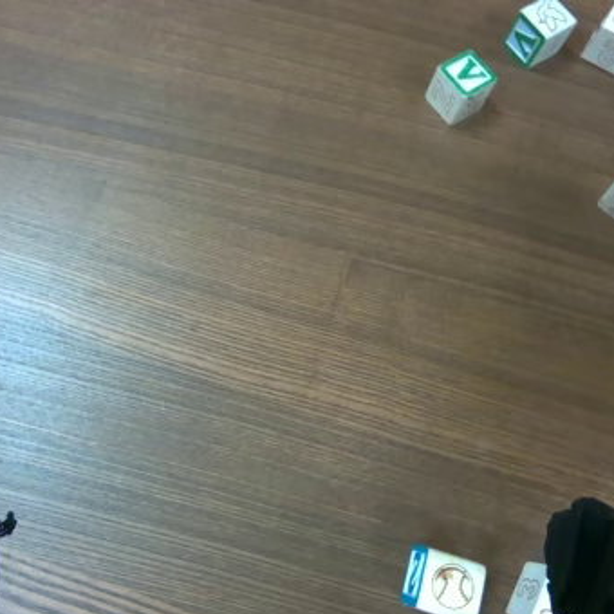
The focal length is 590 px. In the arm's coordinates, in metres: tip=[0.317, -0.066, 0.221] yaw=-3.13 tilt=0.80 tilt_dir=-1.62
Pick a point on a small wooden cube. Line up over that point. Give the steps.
Small wooden cube: pixel (463, 83)
Where the gripper would land: (249, 533)
Offset right in the image ≈ 0.131 m
Offset up in the image ≈ 0.279 m
Image right, in the arm's axes = (cos(yaw), sin(yaw)) = (cos(-3.13), sin(-3.13)) = (-1.000, -0.012)
Image up, in the arm's axes = (-sin(yaw), cos(yaw)) = (0.012, -1.000)
Move = offset right × image right + offset up × image up = 0.131 × (-1.000, -0.012) + 0.279 × (0.012, -1.000) = (-0.128, -0.281) m
Goal = tip + move = (0.317, -0.066) + (-0.128, -0.281) = (0.189, -0.347) m
Length of the move = √((-0.128)² + (-0.281)²) = 0.309 m
Lined up to begin with (within 0.02 m)? 0.309 ≥ 0.02, so no
